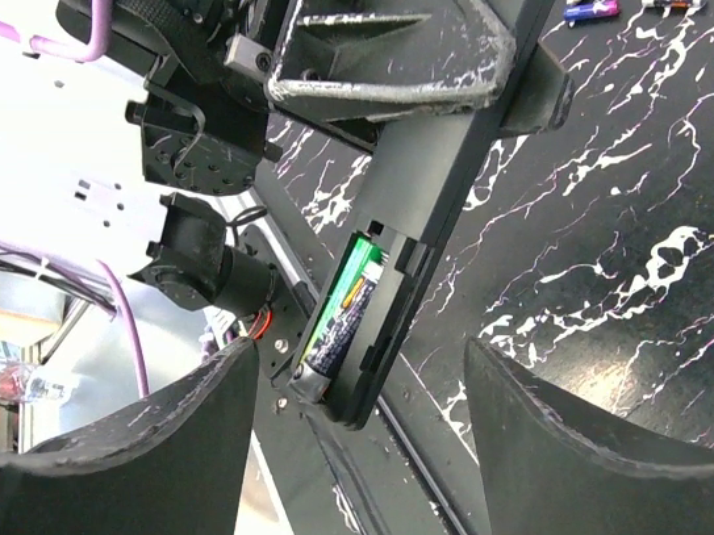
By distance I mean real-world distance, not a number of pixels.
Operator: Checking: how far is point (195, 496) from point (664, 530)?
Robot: 74 millimetres
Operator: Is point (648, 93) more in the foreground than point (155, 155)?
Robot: no
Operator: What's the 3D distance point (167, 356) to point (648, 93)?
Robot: 570 millimetres
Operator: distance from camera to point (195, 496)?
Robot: 92 millimetres
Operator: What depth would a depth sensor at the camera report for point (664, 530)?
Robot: 54 millimetres
